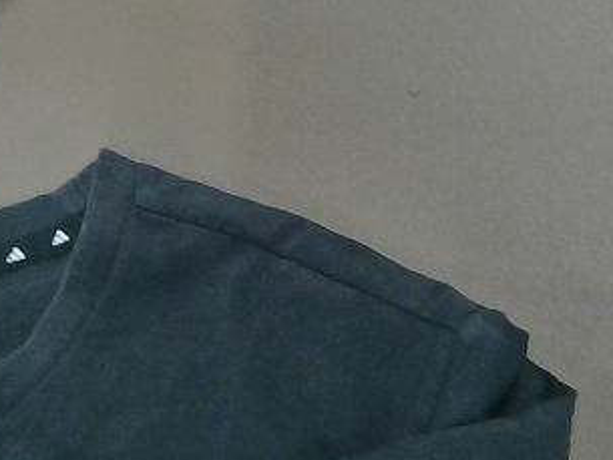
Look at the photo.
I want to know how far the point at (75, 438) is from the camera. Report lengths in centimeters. 29.8 centimeters
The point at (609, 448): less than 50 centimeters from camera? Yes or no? Yes
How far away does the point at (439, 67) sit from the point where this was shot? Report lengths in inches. 12.3 inches
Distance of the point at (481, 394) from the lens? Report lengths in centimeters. 26.7 centimeters
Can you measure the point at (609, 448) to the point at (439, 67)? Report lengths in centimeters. 13.0 centimeters
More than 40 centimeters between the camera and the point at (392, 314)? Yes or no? No
